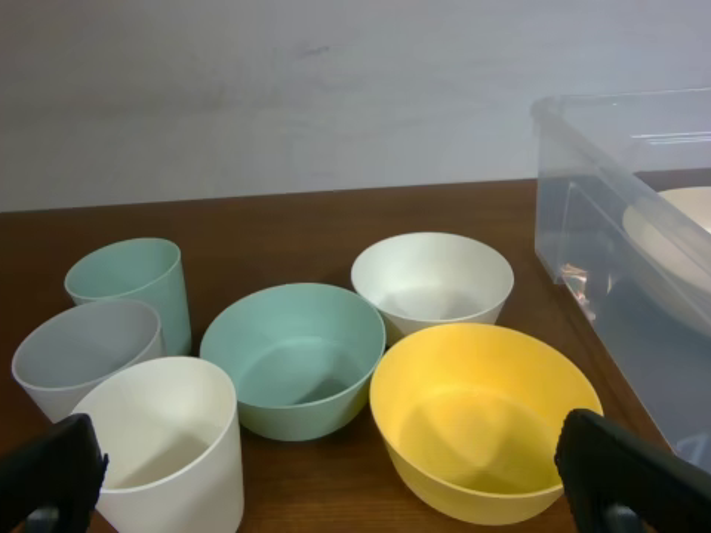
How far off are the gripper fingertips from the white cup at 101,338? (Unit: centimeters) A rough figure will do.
25 centimeters
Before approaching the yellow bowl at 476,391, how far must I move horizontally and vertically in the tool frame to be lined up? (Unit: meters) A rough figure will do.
Right: 0.09 meters / down: 0.14 meters
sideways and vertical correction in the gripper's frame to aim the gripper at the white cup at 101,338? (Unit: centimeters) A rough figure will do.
Left: 15 centimeters / down: 10 centimeters
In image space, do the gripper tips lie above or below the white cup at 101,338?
Below
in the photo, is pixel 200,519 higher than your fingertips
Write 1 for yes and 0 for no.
0
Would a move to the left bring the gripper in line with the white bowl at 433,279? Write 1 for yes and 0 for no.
0
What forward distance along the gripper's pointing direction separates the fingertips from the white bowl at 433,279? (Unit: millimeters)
300 millimeters
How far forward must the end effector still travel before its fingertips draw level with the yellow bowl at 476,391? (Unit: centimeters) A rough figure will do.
18 centimeters
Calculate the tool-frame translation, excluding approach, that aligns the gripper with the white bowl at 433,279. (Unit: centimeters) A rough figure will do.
Right: 8 centimeters / down: 12 centimeters
